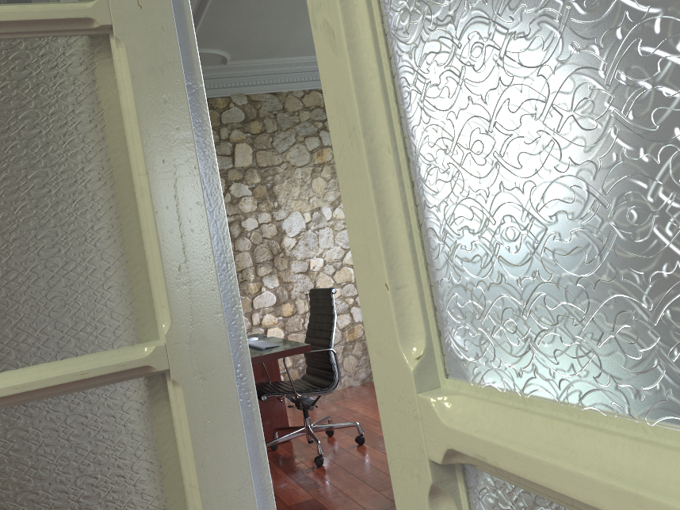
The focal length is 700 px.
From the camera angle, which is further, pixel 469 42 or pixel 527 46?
pixel 469 42

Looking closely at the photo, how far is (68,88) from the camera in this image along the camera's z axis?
2.80 feet

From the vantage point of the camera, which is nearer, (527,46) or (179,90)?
(527,46)

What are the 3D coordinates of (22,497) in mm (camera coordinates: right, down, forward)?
(-362, 277, 816)

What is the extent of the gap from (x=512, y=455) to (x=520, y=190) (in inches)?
4.0

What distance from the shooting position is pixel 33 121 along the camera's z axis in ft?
2.75

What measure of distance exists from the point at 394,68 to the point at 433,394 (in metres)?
0.16

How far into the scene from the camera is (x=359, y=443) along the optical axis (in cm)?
453

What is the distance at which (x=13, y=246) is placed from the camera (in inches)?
32.5

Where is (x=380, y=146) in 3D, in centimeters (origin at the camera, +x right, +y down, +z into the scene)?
(2, -5, 35)

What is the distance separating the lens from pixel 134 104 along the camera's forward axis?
34.1 inches

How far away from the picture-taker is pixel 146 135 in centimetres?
87

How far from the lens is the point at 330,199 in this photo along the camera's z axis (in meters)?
6.52

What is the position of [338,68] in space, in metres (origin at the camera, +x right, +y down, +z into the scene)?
(0.00, -0.10, 0.36)

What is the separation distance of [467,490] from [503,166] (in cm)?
16

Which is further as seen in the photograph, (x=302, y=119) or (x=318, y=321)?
(x=302, y=119)

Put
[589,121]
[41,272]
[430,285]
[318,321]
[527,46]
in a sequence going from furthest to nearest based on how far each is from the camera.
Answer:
[318,321]
[41,272]
[430,285]
[527,46]
[589,121]

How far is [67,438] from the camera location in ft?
2.74

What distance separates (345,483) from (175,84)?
131 inches

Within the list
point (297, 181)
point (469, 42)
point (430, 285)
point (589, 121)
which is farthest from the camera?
point (297, 181)

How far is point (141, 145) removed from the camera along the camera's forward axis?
0.87m

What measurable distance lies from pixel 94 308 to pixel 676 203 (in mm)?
768

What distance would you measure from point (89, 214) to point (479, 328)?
2.19ft
